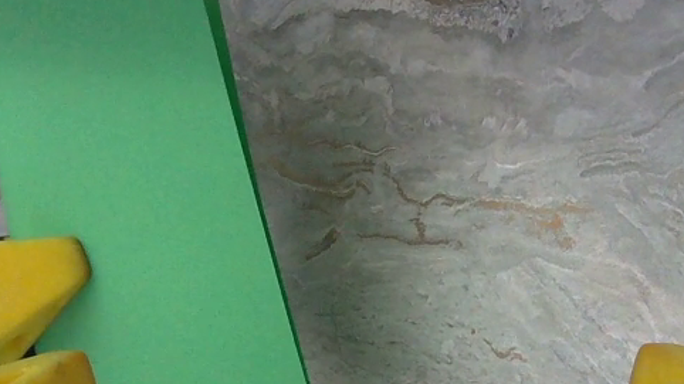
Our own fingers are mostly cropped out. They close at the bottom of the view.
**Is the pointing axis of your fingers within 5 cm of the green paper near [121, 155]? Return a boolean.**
false

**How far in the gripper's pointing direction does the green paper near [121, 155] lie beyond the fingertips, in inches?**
3.5 in

